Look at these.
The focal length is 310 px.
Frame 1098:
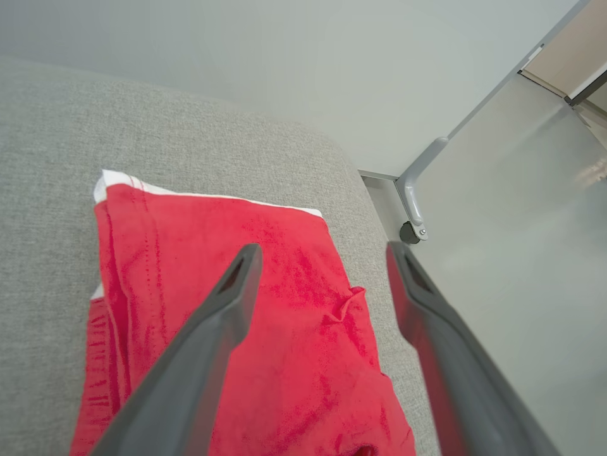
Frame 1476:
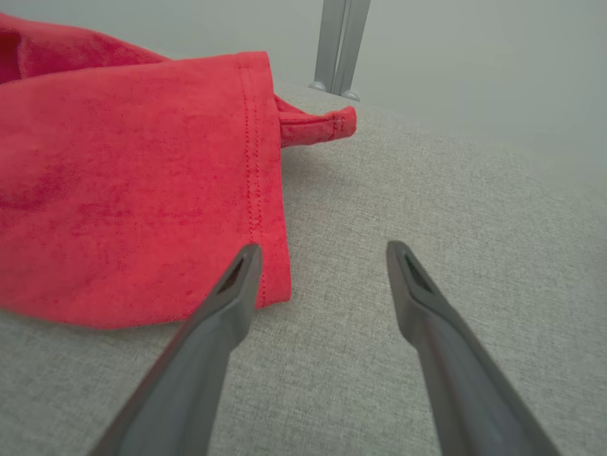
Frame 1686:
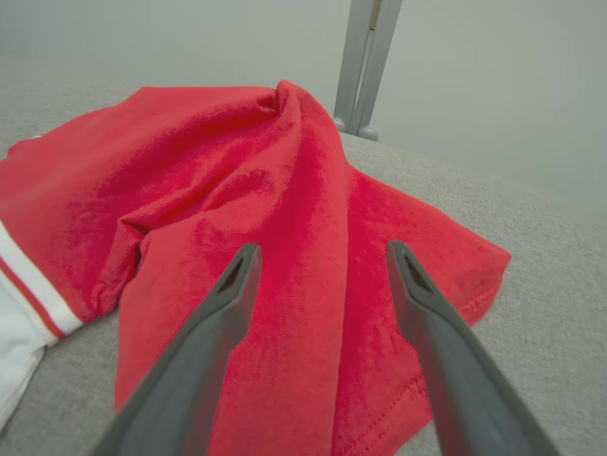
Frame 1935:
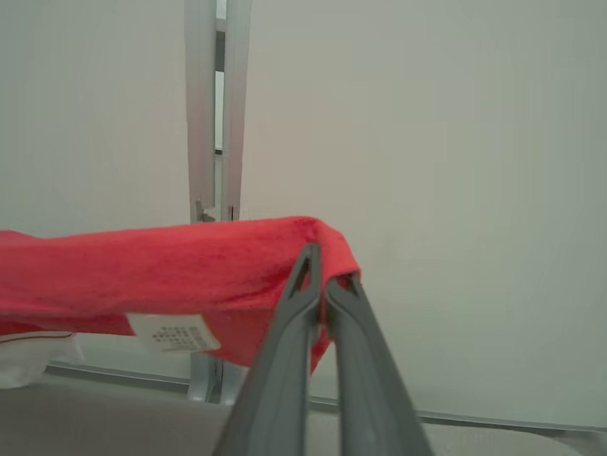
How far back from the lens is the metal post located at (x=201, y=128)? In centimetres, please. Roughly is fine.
47 centimeters
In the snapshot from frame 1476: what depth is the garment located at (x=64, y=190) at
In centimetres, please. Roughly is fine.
14 centimeters
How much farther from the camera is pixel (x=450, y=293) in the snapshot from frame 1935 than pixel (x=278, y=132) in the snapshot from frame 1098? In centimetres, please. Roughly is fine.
25 centimeters
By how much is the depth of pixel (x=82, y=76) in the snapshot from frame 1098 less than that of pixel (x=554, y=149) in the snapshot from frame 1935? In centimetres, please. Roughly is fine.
22 centimeters
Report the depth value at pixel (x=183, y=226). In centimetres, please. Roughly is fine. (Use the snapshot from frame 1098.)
16 centimeters
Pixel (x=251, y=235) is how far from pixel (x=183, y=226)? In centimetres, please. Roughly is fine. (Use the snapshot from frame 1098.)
4 centimeters
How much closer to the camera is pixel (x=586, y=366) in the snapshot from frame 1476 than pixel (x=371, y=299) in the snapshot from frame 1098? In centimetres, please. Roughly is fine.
8 centimeters
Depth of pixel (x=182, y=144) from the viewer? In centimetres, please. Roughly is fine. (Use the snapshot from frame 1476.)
15 centimeters
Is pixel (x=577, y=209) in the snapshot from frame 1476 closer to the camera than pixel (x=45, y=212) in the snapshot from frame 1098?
No
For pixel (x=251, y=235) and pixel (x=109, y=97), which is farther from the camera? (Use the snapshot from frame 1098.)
Pixel (x=109, y=97)
